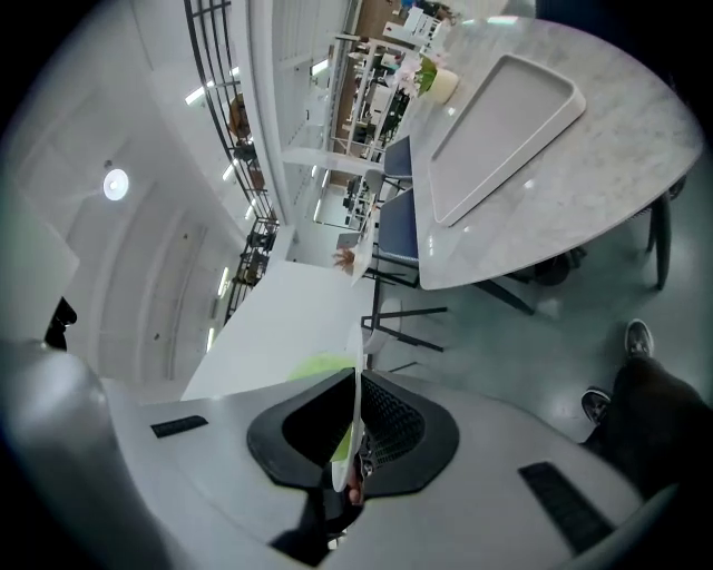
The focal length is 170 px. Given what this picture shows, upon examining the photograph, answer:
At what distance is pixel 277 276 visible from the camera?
2977 millimetres

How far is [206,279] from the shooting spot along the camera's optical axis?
520.4 centimetres

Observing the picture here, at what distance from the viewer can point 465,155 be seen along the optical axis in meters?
0.30

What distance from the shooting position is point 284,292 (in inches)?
114.22

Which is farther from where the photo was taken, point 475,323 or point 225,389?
point 225,389

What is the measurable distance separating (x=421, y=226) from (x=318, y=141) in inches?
207.31

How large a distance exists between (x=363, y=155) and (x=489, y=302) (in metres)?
4.09

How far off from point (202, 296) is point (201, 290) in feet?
0.87

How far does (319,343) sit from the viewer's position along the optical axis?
2744 mm

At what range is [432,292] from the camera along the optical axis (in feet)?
5.24

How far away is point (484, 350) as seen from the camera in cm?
90.7

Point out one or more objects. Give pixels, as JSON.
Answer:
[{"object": "vegetable", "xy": [318, 365]}]

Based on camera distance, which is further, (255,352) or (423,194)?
(255,352)

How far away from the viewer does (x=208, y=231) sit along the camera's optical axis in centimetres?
489.5

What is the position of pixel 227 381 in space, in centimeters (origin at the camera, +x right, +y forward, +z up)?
(-224.1, 226.6, -158.4)

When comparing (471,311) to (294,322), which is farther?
(294,322)

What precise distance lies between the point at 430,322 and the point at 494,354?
74.4 centimetres

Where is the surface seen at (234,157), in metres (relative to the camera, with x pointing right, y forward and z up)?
(-2.786, 2.710, 2.994)
